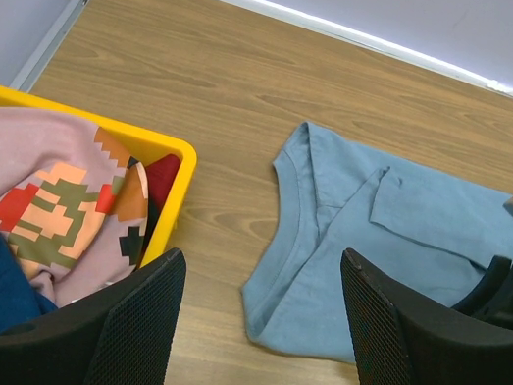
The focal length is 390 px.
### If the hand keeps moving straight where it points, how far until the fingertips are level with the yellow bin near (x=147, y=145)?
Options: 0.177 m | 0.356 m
0.177 m

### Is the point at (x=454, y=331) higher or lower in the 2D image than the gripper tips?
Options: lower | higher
lower

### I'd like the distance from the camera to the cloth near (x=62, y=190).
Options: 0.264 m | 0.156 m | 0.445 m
0.264 m

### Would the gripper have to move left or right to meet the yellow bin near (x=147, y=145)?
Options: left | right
left

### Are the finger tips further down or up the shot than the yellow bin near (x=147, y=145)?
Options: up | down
down

